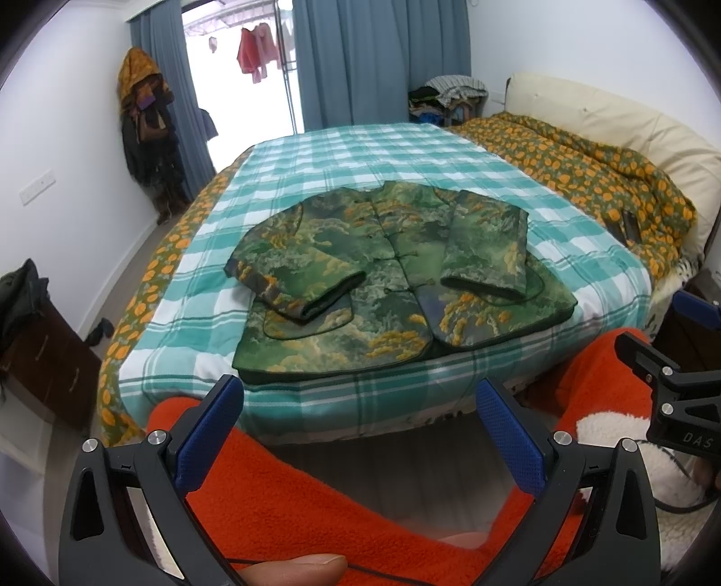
Checking: how far is the spot at pixel (567, 402) from my camera right now?
a) 36.1 cm
b) 17.9 cm
-> a
Tell which is farther away: the spot at pixel (390, 359) or the spot at pixel (522, 220).
a) the spot at pixel (522, 220)
b) the spot at pixel (390, 359)
-> a
Tell me how far into the scene the spot at pixel (440, 131) sits, measured from the camera.
a) 440.5 cm
b) 251.5 cm
c) 82.0 cm
d) 143.6 cm
-> d
Find the distance between the spot at pixel (209, 375) and the camera.
a) 33.8 cm
b) 48.8 cm
-> a
Based on this photo, what's the distance between the spot at pixel (390, 359) and the spot at pixel (209, 375)?
a) 12.9 cm
b) 6.7 cm
c) 24.9 cm
d) 48.1 cm
-> c
is the spot at pixel (368, 340) nearer to camera compared to the spot at pixel (401, 508)
a) No
b) Yes
-> b
So how far is the spot at pixel (401, 508) from the spot at pixel (440, 131)?
a) 114.6 cm
b) 72.2 cm
c) 45.5 cm
d) 181.9 cm
-> d
